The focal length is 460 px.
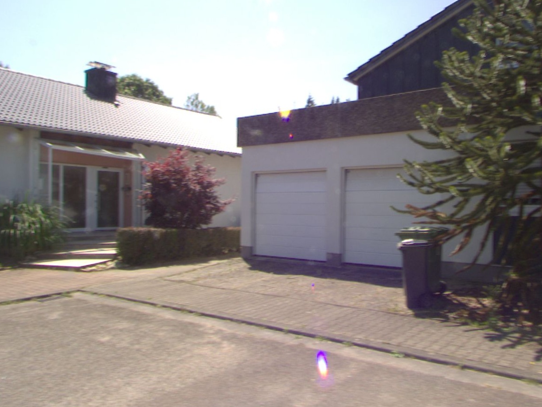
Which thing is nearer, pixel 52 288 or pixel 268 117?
pixel 52 288

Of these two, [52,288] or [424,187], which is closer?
[424,187]

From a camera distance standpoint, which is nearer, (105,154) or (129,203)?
(105,154)

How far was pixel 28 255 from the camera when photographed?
12.0 metres

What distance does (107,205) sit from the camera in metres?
16.0

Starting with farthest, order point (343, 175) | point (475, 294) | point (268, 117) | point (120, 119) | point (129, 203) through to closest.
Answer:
point (120, 119)
point (129, 203)
point (268, 117)
point (343, 175)
point (475, 294)

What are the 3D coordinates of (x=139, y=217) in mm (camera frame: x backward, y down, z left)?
(-16310, 473, 4578)

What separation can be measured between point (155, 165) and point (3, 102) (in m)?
4.90

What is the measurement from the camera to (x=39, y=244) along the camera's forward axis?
12.4 metres

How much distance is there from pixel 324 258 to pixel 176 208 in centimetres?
552

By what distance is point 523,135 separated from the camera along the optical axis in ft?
25.9

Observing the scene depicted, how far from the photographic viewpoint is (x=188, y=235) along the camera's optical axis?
13.5 m

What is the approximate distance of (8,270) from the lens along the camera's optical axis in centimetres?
1083

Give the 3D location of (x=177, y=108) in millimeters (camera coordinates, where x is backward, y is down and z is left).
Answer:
(-24311, -4758, 4818)

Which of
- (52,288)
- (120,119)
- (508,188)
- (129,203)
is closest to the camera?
(508,188)

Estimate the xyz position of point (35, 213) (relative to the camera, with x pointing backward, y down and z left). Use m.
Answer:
(-12.20, 0.24, 6.04)

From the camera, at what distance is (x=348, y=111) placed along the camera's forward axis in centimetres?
1006

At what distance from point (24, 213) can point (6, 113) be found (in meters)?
3.27

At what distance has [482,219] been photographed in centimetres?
673

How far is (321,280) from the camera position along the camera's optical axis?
29.0ft

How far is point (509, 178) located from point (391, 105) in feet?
13.4

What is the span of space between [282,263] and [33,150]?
26.5 feet

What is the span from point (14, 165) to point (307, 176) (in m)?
8.64
